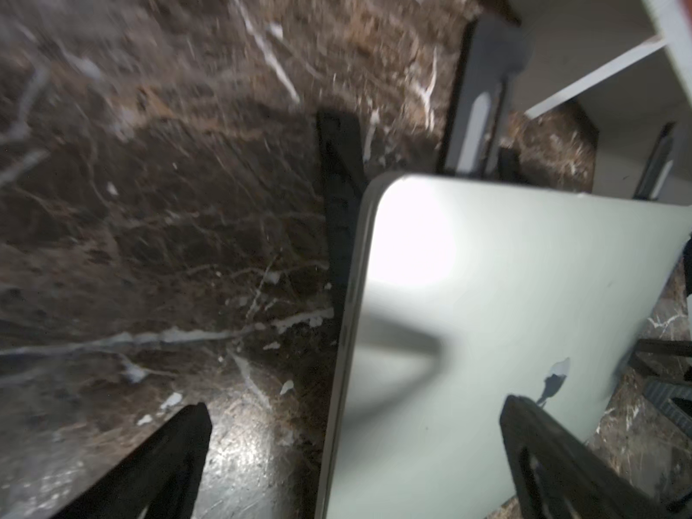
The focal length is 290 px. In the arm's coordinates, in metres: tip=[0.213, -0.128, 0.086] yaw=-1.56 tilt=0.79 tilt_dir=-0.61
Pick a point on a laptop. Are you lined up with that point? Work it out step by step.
Laptop: pixel (504, 285)
Going straight down, the gripper lands at: (349, 416)
Error right in the image ≈ 0.059 m
Error up in the image ≈ 0.040 m
Image right, in the arm's axes = (cos(yaw), sin(yaw)) = (cos(-1.56), sin(-1.56)) = (0.011, -1.000)
Image up, in the arm's axes = (-sin(yaw), cos(yaw)) = (1.000, 0.011)
Move = error right · image right + error up · image up = 0.059 · (0.011, -1.000) + 0.040 · (1.000, 0.011) = (0.041, -0.059) m
New position = tip + move = (0.213, -0.128) + (0.041, -0.059) = (0.254, -0.187) m
Distance to move = √(0.041² + (-0.059)²) = 0.072 m
Lined up (within 0.02 m)? 0.072 ≥ 0.02, so no
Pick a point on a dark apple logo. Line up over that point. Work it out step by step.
Dark apple logo: pixel (559, 370)
Going straight down, the gripper lands at: (349, 416)
Error right in the image ≈ 0.149 m
Error up in the image ≈ -0.005 m, ignoring height (the point only appears above the landing spot because of the viewpoint)
Image right, in the arm's axes = (cos(yaw), sin(yaw)) = (cos(-1.56), sin(-1.56)) = (0.011, -1.000)
Image up, in the arm's axes = (-sin(yaw), cos(yaw)) = (1.000, 0.011)
Move = error right · image right + error up · image up = 0.149 · (0.011, -1.000) + (-0.005) · (1.000, 0.011) = (-0.003, -0.149) m
New position = tip + move = (0.213, -0.128) + (-0.003, -0.149) = (0.210, -0.277) m
Distance to move = √((-0.003)² + (-0.149)²) = 0.149 m
Lined up before moving (within 0.02 m)? 0.149 ≥ 0.02, so no
